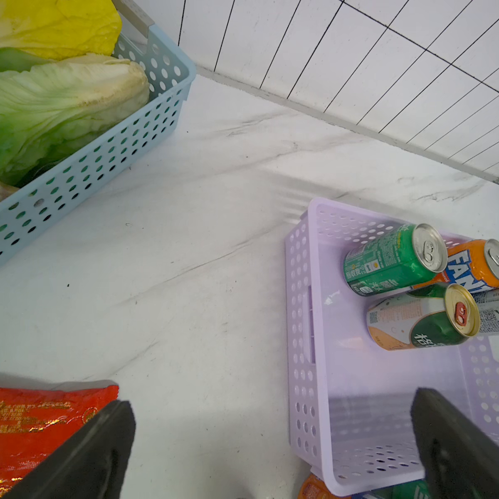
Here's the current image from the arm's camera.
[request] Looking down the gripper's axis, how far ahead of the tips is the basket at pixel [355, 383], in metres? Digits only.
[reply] 0.181
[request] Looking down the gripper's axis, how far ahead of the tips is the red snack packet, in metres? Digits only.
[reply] 0.066
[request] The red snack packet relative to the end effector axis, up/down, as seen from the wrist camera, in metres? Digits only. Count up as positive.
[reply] -0.111
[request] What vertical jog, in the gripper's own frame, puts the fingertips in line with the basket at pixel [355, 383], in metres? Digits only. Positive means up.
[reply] -0.211
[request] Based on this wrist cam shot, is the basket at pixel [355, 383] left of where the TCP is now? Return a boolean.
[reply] False
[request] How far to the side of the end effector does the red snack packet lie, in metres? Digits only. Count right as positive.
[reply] -0.177
